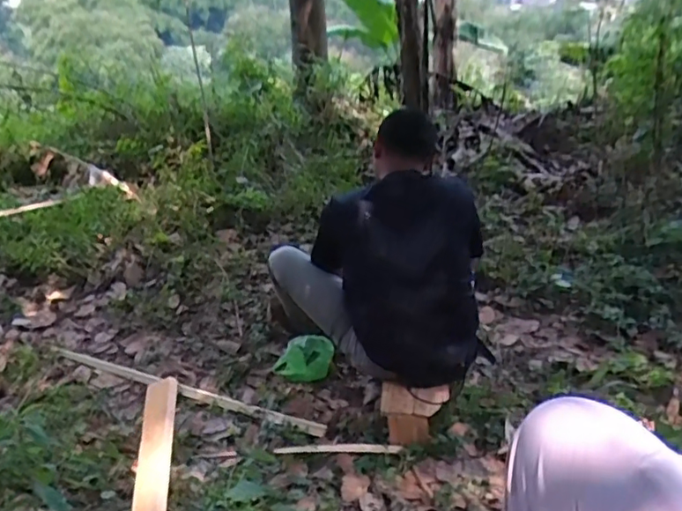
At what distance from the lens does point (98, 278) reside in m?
2.684

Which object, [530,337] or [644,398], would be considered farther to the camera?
[530,337]

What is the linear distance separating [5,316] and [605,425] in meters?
2.549

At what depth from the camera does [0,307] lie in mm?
2519

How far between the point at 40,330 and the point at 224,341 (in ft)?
2.691

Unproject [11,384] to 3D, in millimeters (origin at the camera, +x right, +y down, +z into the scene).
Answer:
(-1165, 457, 2020)

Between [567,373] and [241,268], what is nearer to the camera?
[567,373]

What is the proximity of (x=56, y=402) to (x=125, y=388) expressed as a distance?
0.787 feet

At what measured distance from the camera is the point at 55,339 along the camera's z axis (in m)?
2.331

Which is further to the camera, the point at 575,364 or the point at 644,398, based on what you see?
the point at 575,364

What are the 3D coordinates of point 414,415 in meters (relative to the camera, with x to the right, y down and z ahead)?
(0.203, 0.440, 1.571)

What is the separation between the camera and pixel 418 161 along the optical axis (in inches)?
65.44

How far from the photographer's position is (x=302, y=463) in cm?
155.5

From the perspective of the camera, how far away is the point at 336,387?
1931 millimetres

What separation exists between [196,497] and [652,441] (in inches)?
42.45

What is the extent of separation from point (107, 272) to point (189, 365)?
91.6 centimetres

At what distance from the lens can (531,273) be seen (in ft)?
7.240

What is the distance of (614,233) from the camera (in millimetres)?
2397

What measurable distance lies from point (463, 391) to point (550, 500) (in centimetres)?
116.3

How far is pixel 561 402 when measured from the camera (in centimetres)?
62.2

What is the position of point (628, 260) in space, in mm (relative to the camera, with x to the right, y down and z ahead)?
(1113, 19, 2207)

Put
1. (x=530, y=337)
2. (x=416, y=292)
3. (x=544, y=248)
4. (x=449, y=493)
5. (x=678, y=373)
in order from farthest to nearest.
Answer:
(x=544, y=248)
(x=530, y=337)
(x=678, y=373)
(x=416, y=292)
(x=449, y=493)

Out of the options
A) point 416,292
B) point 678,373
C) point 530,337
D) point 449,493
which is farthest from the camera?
point 530,337
